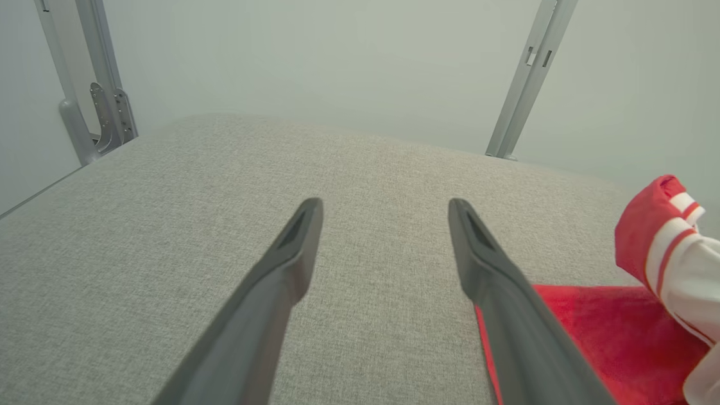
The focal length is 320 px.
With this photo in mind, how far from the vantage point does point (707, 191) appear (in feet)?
2.45

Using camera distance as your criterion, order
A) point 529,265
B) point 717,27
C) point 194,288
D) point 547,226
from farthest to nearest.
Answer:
1. point 717,27
2. point 547,226
3. point 529,265
4. point 194,288

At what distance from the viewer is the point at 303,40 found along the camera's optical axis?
0.64 meters

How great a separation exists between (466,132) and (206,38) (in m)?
0.60

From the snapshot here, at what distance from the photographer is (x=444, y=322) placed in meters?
0.21

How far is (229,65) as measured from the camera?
68.0 centimetres

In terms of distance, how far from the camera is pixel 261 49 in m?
0.66

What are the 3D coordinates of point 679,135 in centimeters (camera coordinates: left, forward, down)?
(-76.1, 67.3, -16.0)

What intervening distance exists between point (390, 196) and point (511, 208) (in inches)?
5.19

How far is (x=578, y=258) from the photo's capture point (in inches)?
10.89

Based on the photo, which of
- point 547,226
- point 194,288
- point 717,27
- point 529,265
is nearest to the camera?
point 194,288

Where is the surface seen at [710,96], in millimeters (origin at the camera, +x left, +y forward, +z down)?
(-786, 616, -237)

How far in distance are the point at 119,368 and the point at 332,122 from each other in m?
0.63

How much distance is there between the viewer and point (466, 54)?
2.056 ft

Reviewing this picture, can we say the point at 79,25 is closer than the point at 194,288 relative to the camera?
No

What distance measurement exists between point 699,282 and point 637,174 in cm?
81.8

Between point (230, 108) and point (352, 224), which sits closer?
point (352, 224)

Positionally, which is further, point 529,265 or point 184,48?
point 184,48

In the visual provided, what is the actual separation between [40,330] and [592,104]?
0.90 m

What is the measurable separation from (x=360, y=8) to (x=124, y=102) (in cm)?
59.6

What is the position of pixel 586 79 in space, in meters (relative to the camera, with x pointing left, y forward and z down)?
(-0.487, 0.631, -0.265)

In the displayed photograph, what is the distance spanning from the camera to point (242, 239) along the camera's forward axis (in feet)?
0.83

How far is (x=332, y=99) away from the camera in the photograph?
70.6 centimetres
